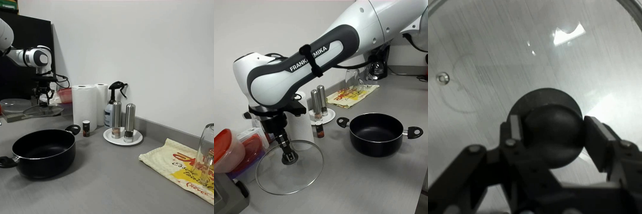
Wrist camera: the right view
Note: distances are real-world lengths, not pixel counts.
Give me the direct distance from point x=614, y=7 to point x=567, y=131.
22.5 centimetres
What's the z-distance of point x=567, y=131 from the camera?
15.3 centimetres
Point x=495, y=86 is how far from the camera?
30.6 centimetres
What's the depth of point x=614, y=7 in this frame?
30.9 centimetres
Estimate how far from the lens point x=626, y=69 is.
33.2 centimetres
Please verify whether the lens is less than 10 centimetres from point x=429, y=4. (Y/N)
N
